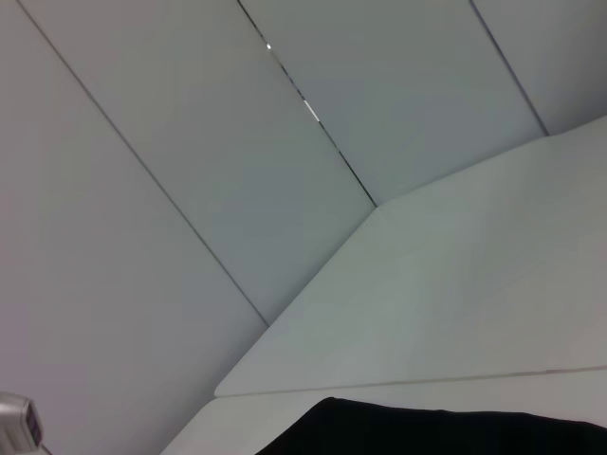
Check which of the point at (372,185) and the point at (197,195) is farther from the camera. the point at (372,185)
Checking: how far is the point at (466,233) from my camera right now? about 82.9 cm
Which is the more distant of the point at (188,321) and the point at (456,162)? the point at (456,162)
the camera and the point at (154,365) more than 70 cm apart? yes
